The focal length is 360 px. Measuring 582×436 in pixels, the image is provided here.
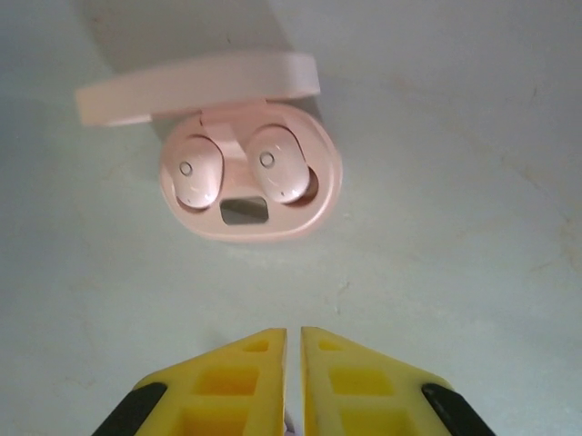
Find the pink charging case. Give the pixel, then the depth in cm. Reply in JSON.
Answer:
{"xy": [250, 186], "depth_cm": 10.8}

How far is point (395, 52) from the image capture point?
10.1 centimetres

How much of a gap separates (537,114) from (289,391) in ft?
0.43

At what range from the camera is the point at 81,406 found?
19.5 centimetres

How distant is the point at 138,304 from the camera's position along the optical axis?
160mm

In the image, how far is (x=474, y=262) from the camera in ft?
0.36

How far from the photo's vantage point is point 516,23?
91 millimetres

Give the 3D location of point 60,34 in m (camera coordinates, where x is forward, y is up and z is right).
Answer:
(0.132, 0.068, -0.085)

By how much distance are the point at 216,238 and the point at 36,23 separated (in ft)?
0.35

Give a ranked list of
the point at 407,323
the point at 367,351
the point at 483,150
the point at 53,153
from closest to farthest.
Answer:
the point at 367,351, the point at 483,150, the point at 407,323, the point at 53,153

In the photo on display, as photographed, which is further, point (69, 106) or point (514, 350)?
point (69, 106)

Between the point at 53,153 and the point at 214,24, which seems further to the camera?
the point at 53,153

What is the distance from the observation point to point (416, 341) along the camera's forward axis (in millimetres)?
125

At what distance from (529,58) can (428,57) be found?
0.082 feet

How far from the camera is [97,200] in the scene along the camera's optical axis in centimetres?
14.9

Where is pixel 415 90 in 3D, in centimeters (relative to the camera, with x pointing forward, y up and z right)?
(10.2, 3.7, 3.6)

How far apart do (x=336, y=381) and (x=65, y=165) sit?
141mm

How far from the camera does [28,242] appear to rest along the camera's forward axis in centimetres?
16.9
